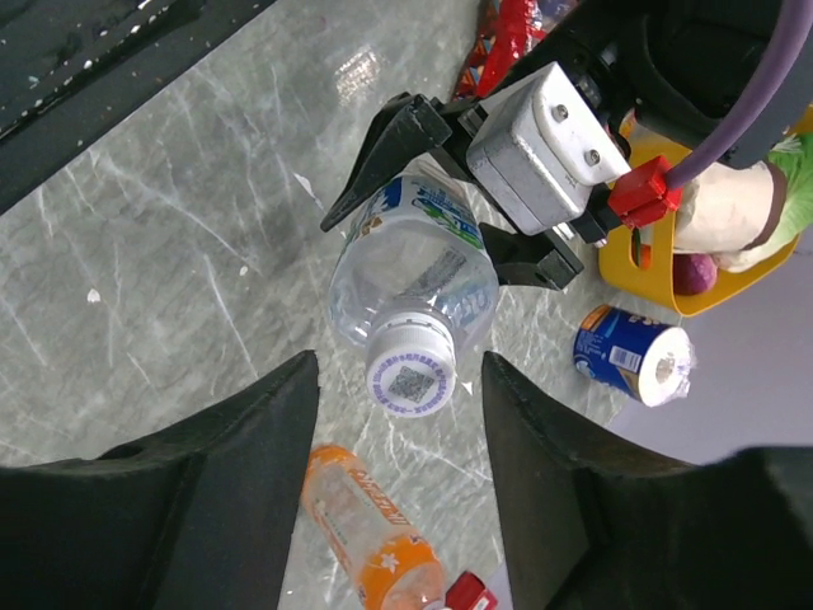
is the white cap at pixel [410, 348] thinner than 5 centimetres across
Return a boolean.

true

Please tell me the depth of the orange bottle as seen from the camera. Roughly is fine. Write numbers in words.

thirty-five centimetres

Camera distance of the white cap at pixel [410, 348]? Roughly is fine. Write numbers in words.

sixteen centimetres

